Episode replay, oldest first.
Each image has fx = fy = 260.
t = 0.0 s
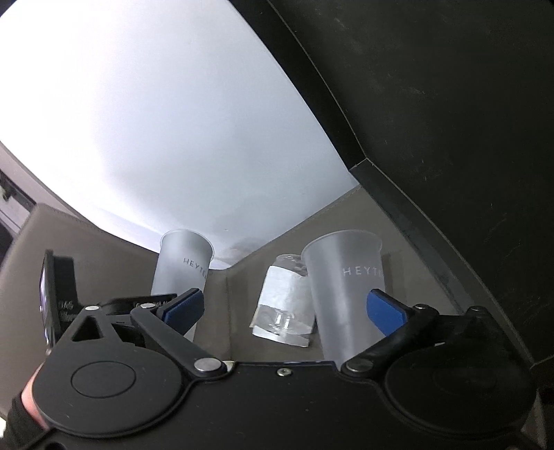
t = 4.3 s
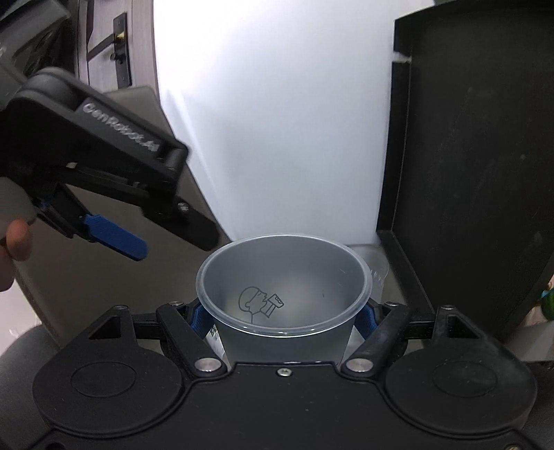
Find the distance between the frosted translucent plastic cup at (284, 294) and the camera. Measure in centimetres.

Approx. 16.2 cm.

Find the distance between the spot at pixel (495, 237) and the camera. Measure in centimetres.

Approx. 20.5 cm.

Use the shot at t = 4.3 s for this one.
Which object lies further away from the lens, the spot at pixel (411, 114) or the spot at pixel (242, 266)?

The spot at pixel (411, 114).

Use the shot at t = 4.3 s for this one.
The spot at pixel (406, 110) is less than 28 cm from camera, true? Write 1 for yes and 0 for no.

0

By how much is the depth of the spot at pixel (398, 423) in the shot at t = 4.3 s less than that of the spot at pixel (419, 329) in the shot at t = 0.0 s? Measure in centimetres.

3.6 cm.

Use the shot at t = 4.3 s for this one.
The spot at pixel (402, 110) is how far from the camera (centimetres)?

Approx. 38.8 cm.

